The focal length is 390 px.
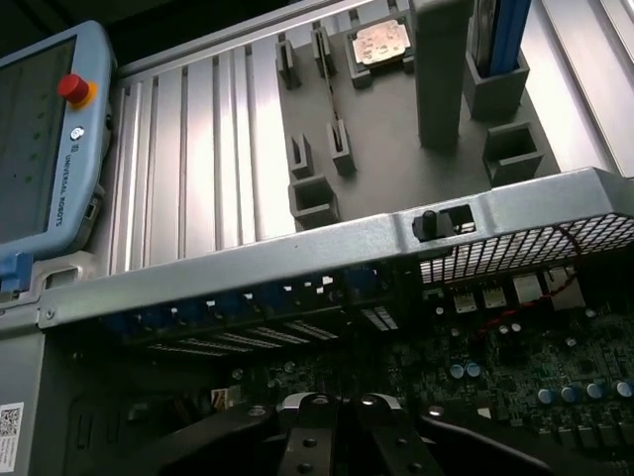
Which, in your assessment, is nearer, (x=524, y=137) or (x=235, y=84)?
(x=524, y=137)

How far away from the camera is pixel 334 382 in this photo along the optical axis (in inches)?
10.78

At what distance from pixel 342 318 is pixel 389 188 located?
15.7cm

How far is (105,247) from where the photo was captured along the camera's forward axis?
1.299 feet

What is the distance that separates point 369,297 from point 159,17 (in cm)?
180.3

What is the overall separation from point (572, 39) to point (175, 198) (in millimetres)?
390

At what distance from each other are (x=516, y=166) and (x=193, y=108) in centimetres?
33.5

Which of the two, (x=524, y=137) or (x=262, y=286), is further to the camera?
(x=524, y=137)

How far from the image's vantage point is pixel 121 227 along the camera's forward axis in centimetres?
39.9

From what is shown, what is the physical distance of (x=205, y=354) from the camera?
265 millimetres

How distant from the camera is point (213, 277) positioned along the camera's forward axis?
152mm

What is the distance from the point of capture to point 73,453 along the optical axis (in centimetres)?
17.4

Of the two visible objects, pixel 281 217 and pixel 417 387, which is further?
pixel 281 217

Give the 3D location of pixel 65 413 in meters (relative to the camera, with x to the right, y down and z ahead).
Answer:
(-0.113, 0.077, 0.174)

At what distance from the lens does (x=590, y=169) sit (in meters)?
0.125

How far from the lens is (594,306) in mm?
242

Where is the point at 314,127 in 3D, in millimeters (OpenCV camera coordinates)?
(-2, -110, 374)
